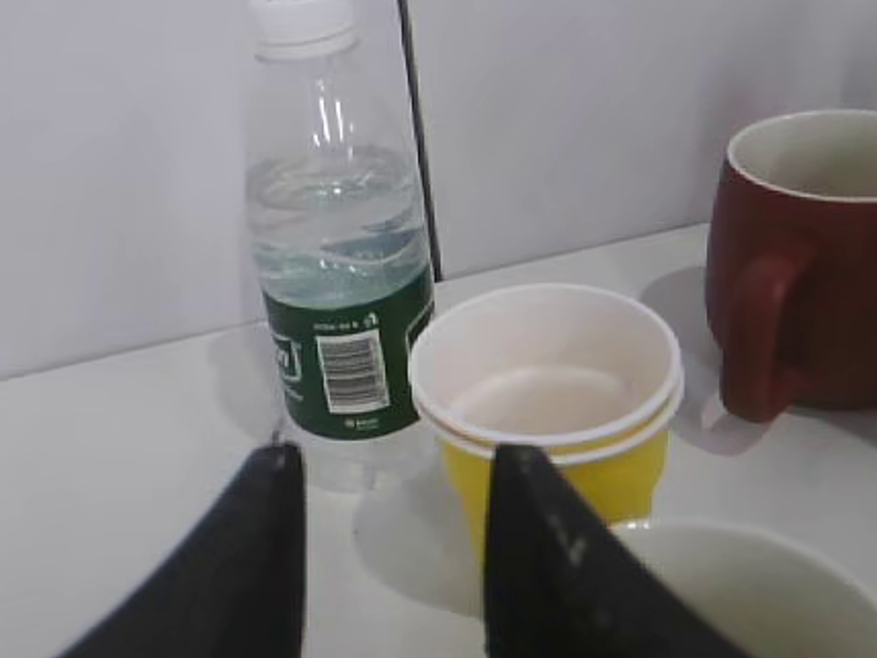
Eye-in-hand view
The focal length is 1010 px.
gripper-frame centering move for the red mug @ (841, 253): 0.15 m right and 0.04 m down
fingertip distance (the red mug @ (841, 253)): 0.25 m
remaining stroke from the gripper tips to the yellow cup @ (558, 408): 0.16 m
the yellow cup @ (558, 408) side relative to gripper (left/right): Right
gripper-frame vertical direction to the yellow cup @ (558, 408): Down
